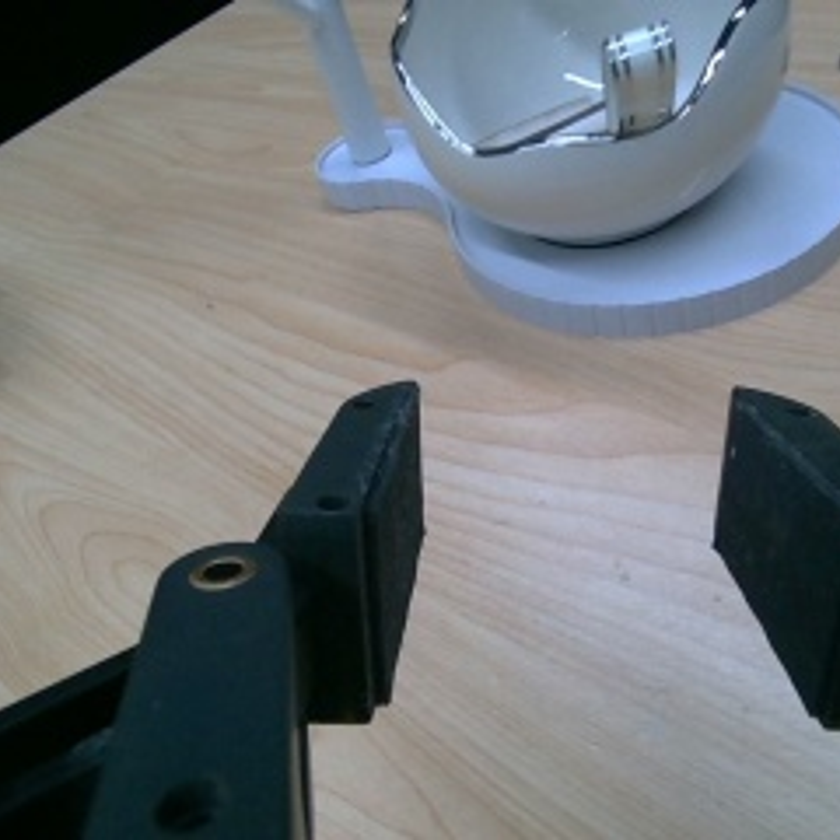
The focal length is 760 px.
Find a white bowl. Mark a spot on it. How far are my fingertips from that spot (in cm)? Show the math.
Where the fingertips would meet: at (569, 463), depth ≈ 11.2 cm
White bowl: at (575, 176), depth ≈ 23.7 cm
Forward = object depth - fingertip depth = 23.7 - 11.2 = 12.5 cm
Right of the fingertips ≈ 1.2 cm
Down from the fingertips ≈ -8.2 cm
Total distance = √(forward² + right² + down²) = √(12.5² + 1.2² + (-8.2)²) = 15.0 cm
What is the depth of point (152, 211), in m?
0.421
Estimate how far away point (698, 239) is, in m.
0.277
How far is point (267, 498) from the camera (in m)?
0.259
